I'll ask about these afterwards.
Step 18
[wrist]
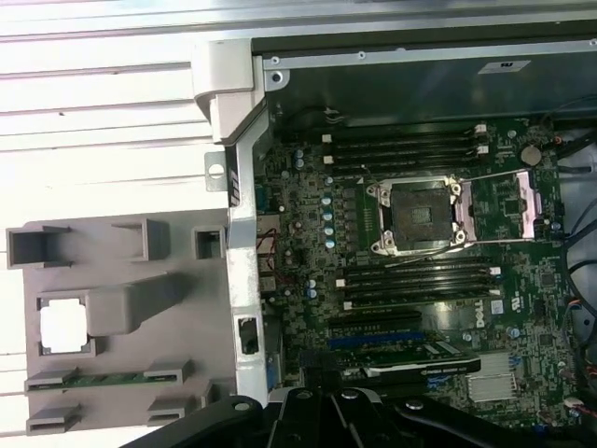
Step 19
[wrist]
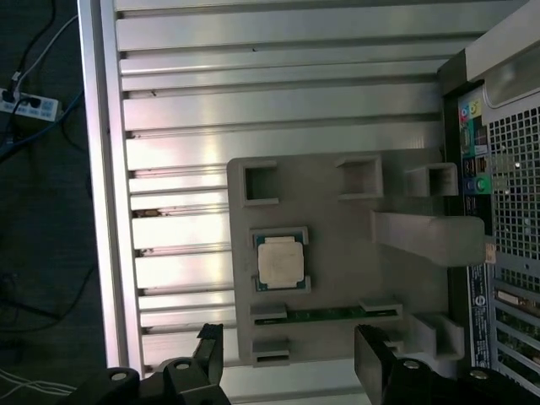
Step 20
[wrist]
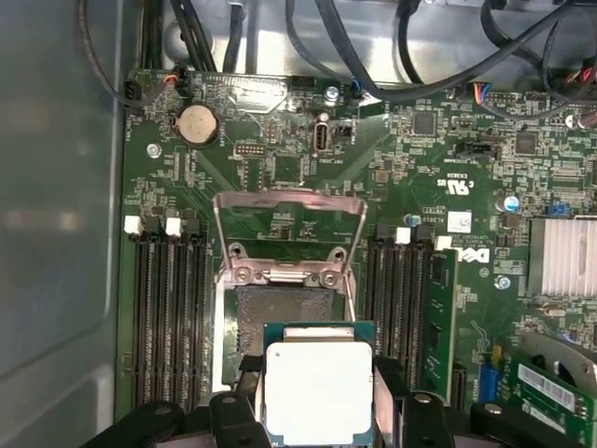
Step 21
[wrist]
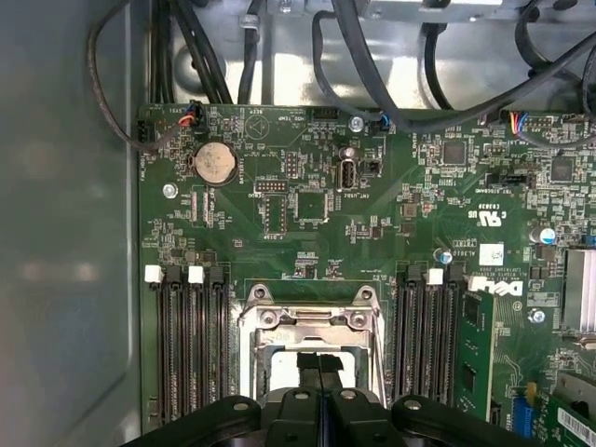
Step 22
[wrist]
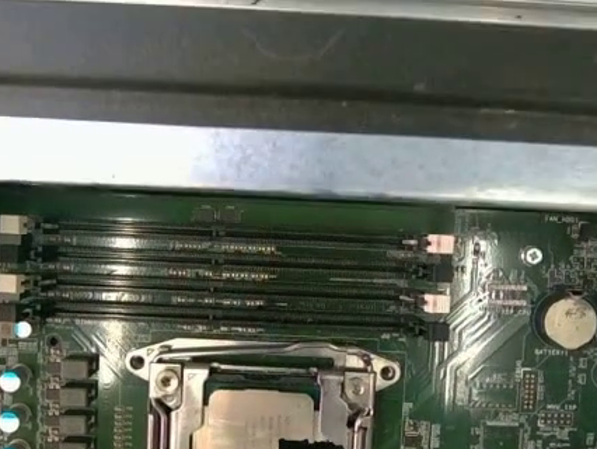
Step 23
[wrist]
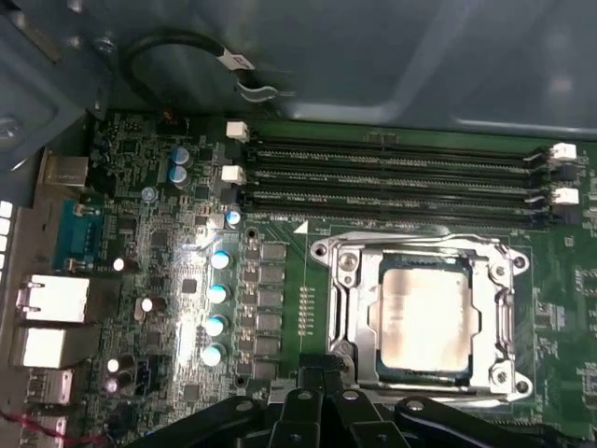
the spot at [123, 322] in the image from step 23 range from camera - 168 millimetres
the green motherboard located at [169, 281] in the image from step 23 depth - 171 millimetres
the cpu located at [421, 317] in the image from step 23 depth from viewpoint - 163 millimetres
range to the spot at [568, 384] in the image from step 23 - 168 millimetres
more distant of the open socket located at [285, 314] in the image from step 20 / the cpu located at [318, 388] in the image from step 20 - The open socket
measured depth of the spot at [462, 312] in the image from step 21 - 191 millimetres
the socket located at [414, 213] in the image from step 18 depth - 358 millimetres
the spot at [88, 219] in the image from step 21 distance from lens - 150 millimetres
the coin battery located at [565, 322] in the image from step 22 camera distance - 209 millimetres
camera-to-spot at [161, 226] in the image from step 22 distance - 207 millimetres
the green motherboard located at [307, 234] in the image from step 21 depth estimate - 194 millimetres
